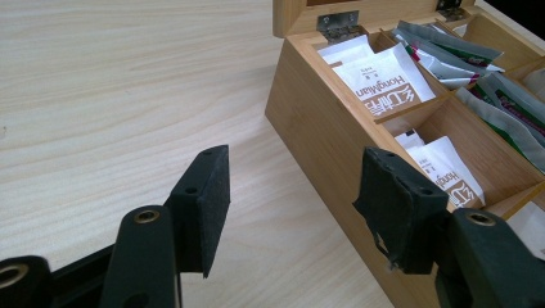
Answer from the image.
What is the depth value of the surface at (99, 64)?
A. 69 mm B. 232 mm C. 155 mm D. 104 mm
B
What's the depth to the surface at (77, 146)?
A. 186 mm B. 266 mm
A
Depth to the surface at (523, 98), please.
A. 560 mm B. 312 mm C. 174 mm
C
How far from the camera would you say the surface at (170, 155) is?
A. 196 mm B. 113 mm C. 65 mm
A
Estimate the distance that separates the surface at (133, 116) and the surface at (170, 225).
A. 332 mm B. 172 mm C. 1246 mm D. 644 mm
B
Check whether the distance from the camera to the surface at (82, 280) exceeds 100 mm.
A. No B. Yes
A
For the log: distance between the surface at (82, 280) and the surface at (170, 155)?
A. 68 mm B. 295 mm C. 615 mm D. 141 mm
D
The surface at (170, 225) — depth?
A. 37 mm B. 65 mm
B
